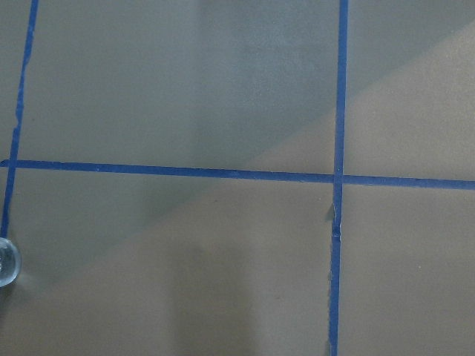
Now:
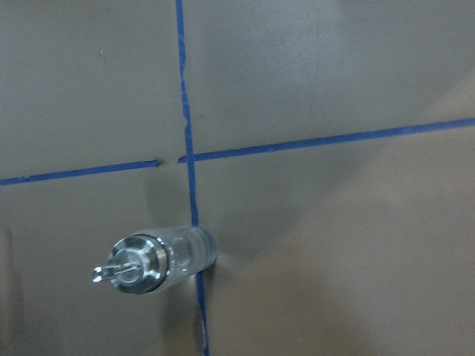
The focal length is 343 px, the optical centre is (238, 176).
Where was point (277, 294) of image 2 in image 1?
[71, 325]
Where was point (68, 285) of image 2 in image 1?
out of view
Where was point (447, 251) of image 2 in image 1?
[248, 307]
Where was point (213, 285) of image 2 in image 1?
[8, 304]
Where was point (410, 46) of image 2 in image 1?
[256, 87]
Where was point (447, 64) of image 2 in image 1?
[288, 113]
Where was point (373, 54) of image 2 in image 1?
[219, 89]
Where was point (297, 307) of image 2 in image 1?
[90, 342]
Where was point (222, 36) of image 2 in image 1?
[73, 38]
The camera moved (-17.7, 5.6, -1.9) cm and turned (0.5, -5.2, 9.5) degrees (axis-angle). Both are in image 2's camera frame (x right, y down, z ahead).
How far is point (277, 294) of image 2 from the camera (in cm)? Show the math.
Same point in image 1: (71, 325)
Lens distortion: small
With the camera's turn undone = (71, 325) rotated by (-0.5, 5.2, -9.5) degrees = (133, 345)
Disparity in x = 133 - 277 = -144 px
Pixels from centre = 133 - 238 = -105 px
Depth = (focal length × move right - pixels from centre × move ahead) / disparity = (343 × (-17.7) - (-105) × (-1.9)) / (-144) = (-6071.1 - 199.5) / (-144) = -6270.6 / (-144) = 43.5 cm
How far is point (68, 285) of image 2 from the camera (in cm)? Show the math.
Same point in image 1: out of view, so can't triangulate
Depth by eye ≈ 49.0 cm
